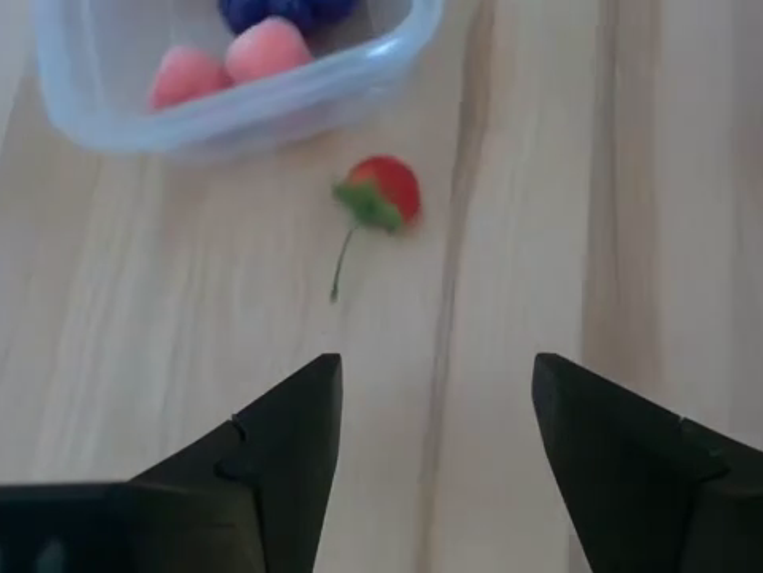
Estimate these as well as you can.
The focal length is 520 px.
Input: Tell the distance of the fingers tips to the fruit at (269,50).
Output: Roughly 127 millimeters.
Input: the 3d offset from hand to the green stem at (339,271) in hand frame
Output: 30 millimeters left / 0 millimeters up / 75 millimeters forward.
Input: Find the left/right offset of the strawberry at (379,190) relative to the tips of the gripper.
Output: 16 millimeters left.
Input: How far past the fingertips, in the pointing direction, is the strawberry at (379,190)?
Output: Roughly 70 millimeters.
Input: Say whether I should move up or down, in my camera's view, to point at the strawberry at (379,190).
Output: Up.
